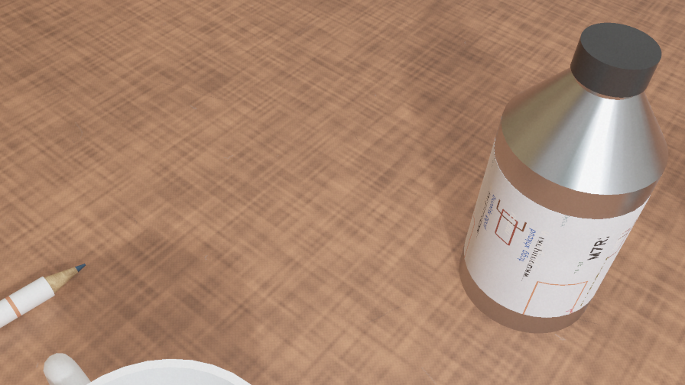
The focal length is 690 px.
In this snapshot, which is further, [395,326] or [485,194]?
[395,326]

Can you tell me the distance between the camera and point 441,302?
1.160 ft

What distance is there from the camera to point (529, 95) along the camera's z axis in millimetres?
289

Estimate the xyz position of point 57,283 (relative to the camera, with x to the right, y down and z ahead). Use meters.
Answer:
(-0.142, 0.045, 0.340)

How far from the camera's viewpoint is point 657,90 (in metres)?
0.484

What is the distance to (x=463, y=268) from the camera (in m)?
0.357

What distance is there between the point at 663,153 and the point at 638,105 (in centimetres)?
2.8

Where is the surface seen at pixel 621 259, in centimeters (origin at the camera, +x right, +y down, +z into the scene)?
(15.4, 3.7, 37.9)

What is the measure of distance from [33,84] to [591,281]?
14.43 inches

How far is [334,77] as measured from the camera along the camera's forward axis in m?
0.475

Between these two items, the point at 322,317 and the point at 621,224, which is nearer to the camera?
the point at 621,224

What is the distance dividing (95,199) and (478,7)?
0.330 metres

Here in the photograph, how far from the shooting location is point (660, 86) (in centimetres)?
48.7

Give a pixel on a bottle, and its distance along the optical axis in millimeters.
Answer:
(565,183), 269 millimeters

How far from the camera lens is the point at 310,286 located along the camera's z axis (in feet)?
1.169

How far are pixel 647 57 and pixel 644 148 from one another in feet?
0.120

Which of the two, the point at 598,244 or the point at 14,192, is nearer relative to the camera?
the point at 598,244

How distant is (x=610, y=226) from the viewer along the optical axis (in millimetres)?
284
